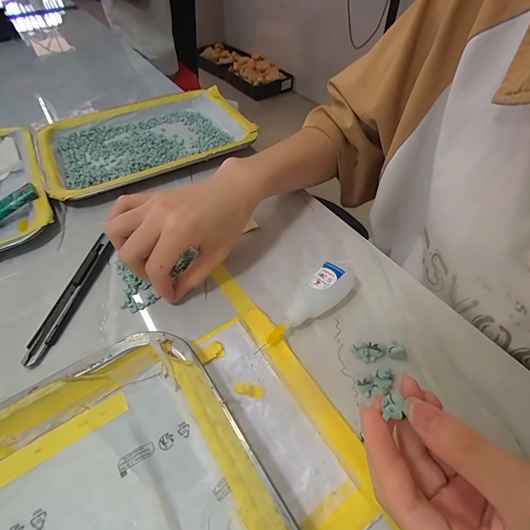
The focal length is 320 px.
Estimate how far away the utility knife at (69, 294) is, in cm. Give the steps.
Edge pixels: (109, 241), (26, 367)
Actual size across the view ≈ 13.4 cm
Size in the image = √((109 − 26)² + (367 − 241)²) = 151 px
Depth = focal length × actual size / size in the image = 320 × 13.4 / 151 = 28.4 cm
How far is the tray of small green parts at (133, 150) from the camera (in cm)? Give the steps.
Edge pixels: (42, 177), (254, 124)
Actual size across the view ≈ 29.6 cm
Size in the image = √((254 − 42)² + (177 − 124)²) = 219 px
Depth = focal length × actual size / size in the image = 320 × 29.6 / 219 = 43.3 cm
